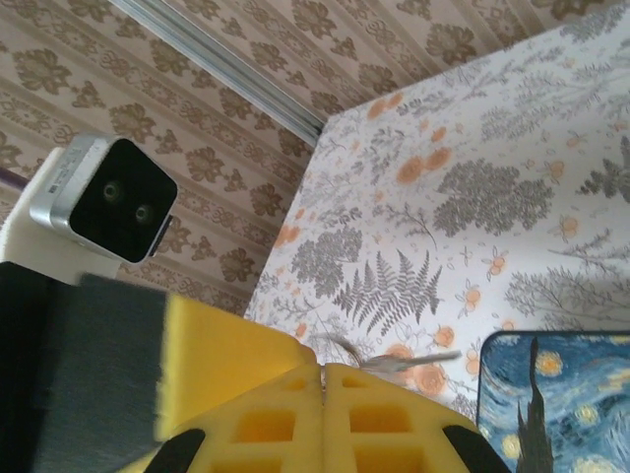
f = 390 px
Not the pixel distance, the real one: how far is the spot at [444, 325] from the spot at [218, 253]?
[1] 107 mm
[2] 226 mm
[3] 480 mm
[4] 1018 mm
Answer:
3
Camera-wise, the spot at [426, 355] or the spot at [218, 253], which is closer?
[1] the spot at [218, 253]
[2] the spot at [426, 355]
Answer:
2
Can you tell if the spot at [296, 350] is closer to the camera than the spot at [154, 451]?
[1] No
[2] Yes
Answer:
1
Check whether the distance from the camera to the spot at [580, 281] is below 400 mm.
[1] Yes
[2] No
Answer:
1
In this image, is the spot at [444, 325] over 800 mm away from the camera?
[1] Yes
[2] No
Answer:
2
